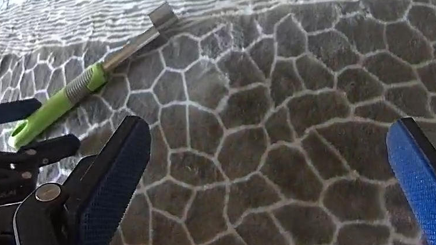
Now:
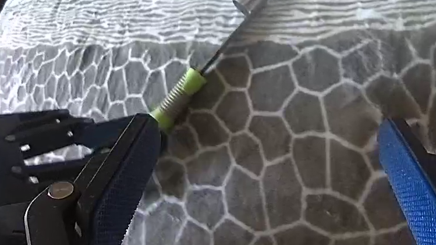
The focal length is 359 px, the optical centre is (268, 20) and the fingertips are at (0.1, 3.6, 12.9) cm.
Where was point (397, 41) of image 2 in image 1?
[246, 22]
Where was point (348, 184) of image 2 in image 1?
[204, 142]
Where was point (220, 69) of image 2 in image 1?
[106, 61]
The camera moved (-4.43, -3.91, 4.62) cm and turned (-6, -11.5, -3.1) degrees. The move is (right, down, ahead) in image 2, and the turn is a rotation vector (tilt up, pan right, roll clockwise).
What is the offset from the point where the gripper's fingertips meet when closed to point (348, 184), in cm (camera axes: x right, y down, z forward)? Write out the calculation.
Match in image 1: (204, 142)
Lens distortion: too large to triangulate
Depth by eye: about 18.3 cm
Right of the camera: about 4.5 cm
Down from the camera: about 9.2 cm
From the fingertips = (right, down, depth) - fingertips = (4.5, 9.2, 18.3) - (0.1, 3.6, 12.9) = (4.4, 5.6, 5.4) cm
If I closed now, would that point be between the fingertips? no
